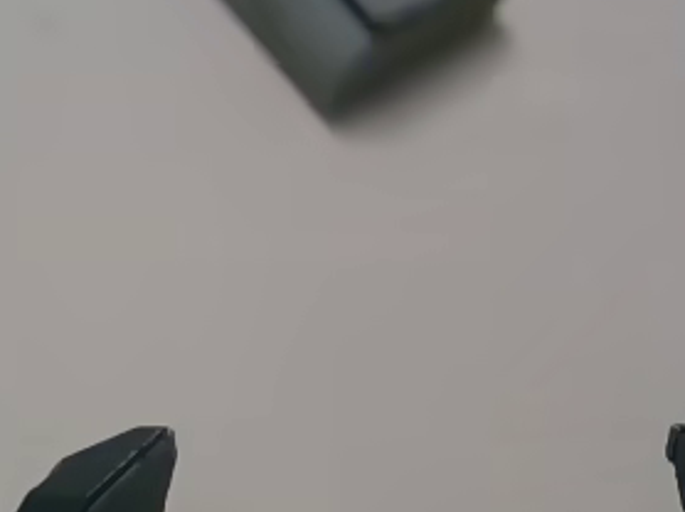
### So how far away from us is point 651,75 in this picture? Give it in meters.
Maybe 0.269 meters.

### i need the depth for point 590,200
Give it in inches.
Maybe 9.5 inches.

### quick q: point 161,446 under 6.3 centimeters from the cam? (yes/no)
No.

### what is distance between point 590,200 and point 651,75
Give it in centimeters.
They're about 4.9 centimeters apart.

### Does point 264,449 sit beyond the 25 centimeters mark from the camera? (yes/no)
No.

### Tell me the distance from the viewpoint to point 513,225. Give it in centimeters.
Its depth is about 23.1 centimeters.

